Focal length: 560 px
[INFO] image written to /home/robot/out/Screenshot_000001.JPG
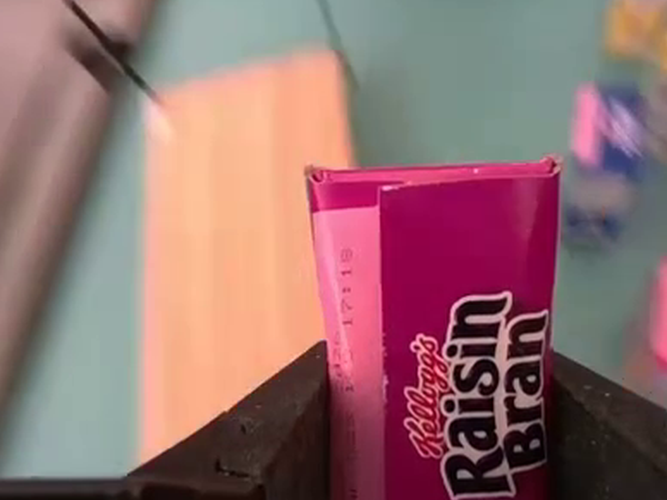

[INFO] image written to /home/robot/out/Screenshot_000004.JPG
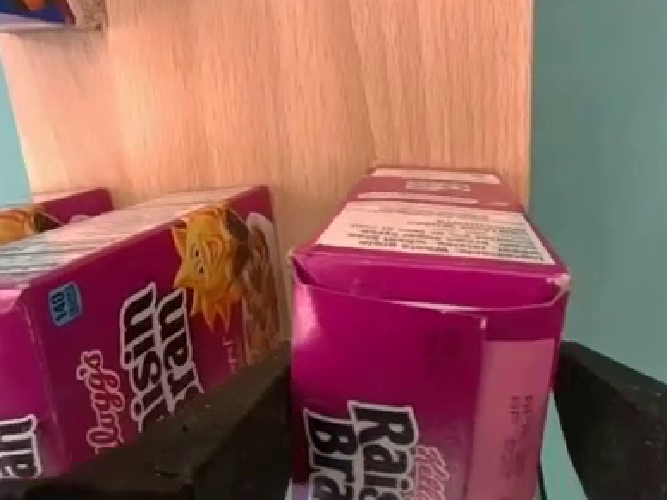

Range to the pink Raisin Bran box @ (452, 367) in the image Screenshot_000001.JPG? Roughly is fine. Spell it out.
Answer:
Eight centimetres
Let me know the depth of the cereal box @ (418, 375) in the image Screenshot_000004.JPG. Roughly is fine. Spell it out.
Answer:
Eight centimetres
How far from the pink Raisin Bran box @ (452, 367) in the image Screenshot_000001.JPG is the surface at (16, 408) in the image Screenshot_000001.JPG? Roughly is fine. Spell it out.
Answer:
Fifty-eight centimetres
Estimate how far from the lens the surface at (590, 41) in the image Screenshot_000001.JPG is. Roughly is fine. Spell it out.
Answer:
Fifty-three centimetres
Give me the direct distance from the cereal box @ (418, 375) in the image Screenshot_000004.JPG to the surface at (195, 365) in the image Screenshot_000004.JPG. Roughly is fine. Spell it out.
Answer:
Nine centimetres
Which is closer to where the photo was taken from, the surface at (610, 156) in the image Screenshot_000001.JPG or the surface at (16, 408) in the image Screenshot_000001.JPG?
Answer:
The surface at (610, 156) in the image Screenshot_000001.JPG
